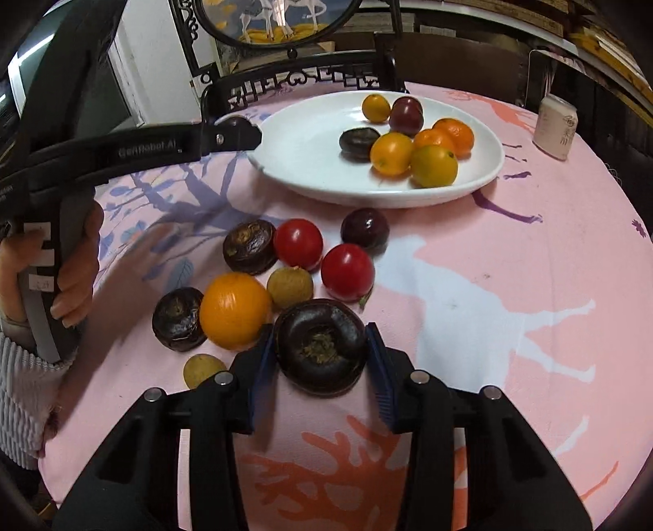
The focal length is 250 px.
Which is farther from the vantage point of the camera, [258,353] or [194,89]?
[194,89]

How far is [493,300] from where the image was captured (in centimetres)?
12.4

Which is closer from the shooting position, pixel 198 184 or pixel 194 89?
pixel 198 184

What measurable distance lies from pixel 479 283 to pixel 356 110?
10.77 inches

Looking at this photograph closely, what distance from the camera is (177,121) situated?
3.333ft

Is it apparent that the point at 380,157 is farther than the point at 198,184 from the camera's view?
No

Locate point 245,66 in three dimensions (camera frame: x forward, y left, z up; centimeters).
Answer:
(103.9, 44.2, 113.5)

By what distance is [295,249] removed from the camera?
142mm

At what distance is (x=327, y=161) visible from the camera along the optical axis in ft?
0.740

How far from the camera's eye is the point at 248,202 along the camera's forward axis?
21.3 cm

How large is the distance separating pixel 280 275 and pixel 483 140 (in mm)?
241

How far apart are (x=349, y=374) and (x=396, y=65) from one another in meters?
0.462

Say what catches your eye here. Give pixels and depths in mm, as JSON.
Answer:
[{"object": "chestnut", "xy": [320, 352], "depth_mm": 105}]

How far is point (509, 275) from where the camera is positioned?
0.429 ft

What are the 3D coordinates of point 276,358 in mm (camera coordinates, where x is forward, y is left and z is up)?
(110, 21, -42)

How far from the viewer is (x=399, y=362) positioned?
0.288 feet

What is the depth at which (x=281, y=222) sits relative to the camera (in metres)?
0.189

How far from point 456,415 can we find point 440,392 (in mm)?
11
